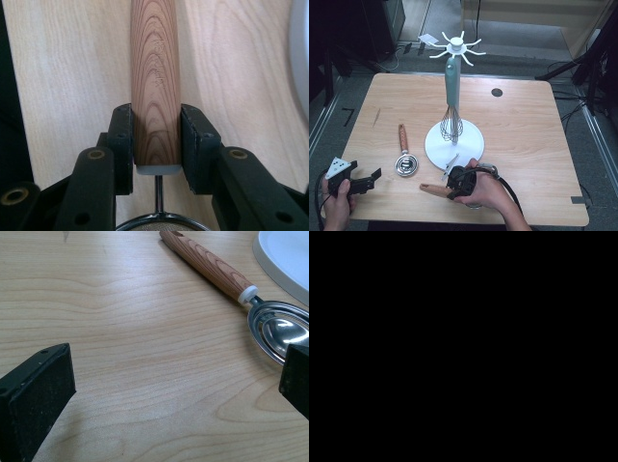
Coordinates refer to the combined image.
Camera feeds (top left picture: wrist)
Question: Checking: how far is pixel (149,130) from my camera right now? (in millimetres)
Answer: 88 mm.

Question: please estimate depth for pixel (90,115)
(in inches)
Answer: 4.7 in.

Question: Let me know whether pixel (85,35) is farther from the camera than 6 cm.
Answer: Yes.

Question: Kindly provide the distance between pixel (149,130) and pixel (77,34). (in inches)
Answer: 3.1 in.

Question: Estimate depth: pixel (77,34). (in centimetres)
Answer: 12.2 cm.

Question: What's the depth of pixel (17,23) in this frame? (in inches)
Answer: 5.0 in.

